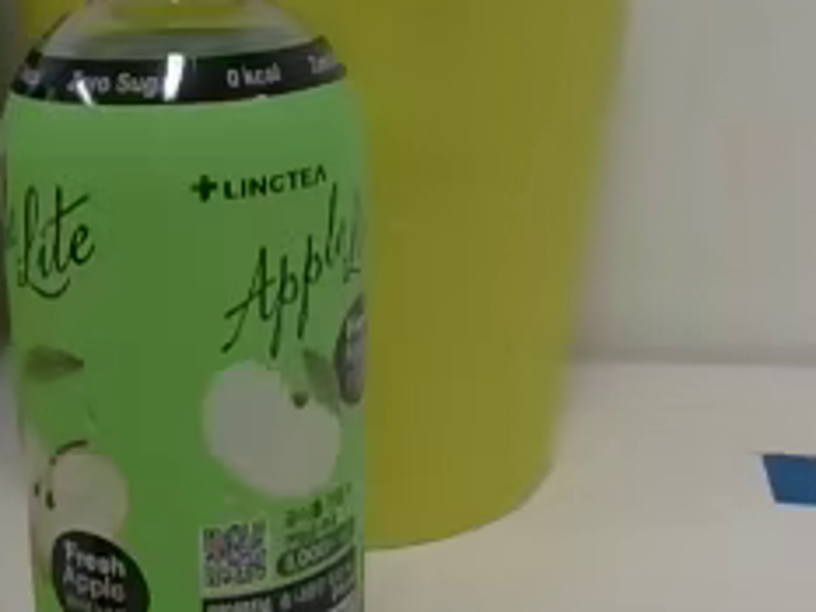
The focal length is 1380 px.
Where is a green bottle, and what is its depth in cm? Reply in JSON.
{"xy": [180, 197], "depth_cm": 20.8}
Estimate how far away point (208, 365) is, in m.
0.217
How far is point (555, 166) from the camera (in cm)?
38.3
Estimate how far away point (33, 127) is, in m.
0.215
